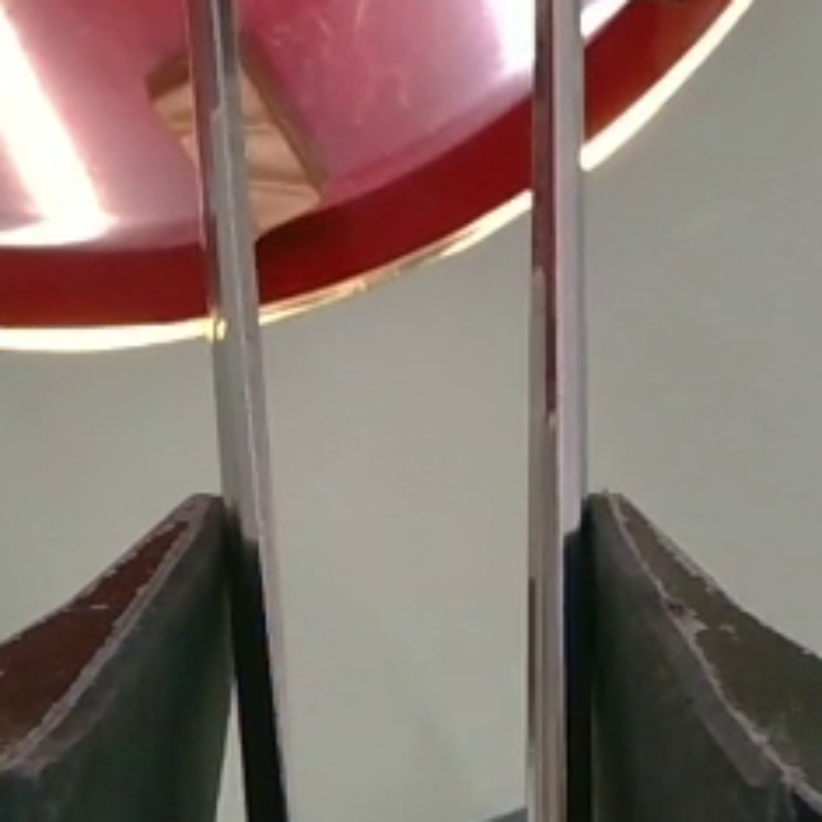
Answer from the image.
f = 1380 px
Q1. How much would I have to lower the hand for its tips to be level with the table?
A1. Roughly 14.0 centimeters.

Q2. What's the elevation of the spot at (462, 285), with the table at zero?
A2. Roughly 0.0 centimeters.

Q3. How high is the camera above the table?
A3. Roughly 27.2 centimeters.

